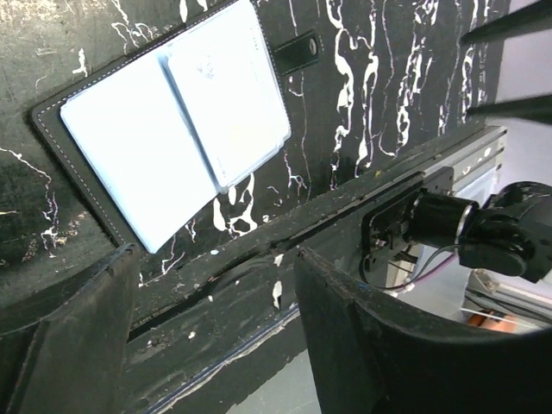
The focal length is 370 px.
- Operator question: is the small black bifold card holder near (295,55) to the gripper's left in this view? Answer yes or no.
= No.
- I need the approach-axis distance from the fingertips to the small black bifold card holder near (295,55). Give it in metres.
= 0.163
